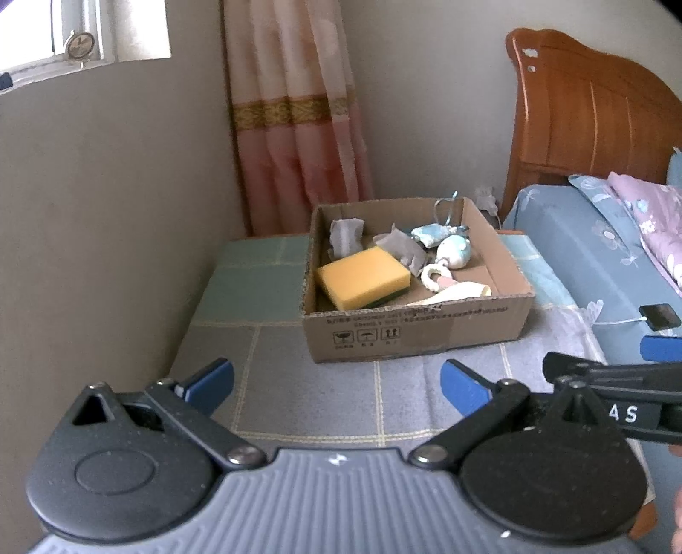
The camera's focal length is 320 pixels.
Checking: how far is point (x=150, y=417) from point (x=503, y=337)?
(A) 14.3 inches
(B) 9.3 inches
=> A
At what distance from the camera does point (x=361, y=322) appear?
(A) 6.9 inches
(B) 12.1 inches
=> B
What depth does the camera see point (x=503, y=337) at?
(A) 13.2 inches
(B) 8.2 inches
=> A
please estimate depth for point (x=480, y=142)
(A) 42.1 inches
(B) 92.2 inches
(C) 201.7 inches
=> A
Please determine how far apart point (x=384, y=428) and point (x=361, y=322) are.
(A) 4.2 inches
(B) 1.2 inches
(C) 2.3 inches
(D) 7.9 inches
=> A
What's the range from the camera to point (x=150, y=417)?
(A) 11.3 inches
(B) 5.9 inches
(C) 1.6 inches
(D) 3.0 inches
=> D
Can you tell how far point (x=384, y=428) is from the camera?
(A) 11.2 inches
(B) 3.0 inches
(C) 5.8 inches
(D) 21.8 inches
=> A
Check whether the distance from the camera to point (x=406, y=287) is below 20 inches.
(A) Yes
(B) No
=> A
